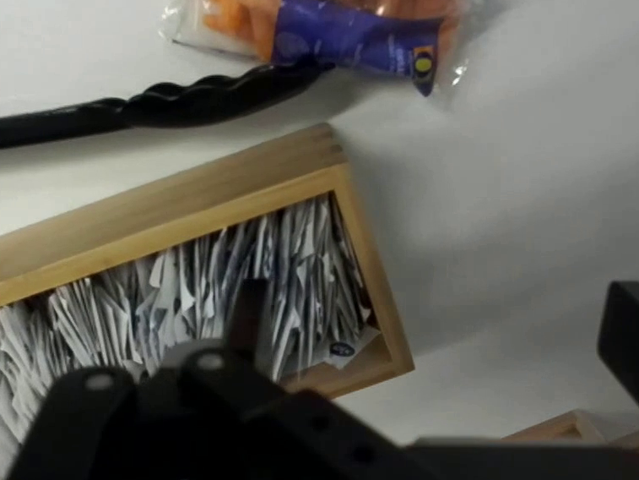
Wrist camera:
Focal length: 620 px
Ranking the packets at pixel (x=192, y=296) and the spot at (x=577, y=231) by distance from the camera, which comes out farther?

The more distant is the spot at (x=577, y=231).

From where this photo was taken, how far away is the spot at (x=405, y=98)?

Its depth is about 25.8 centimetres.

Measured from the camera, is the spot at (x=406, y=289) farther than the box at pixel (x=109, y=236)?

Yes.

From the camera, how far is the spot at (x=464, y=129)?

The spot at (x=464, y=129) sits about 26.6 centimetres away.

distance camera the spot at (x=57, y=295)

Roughly 20.9 centimetres.

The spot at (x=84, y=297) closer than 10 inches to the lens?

Yes.

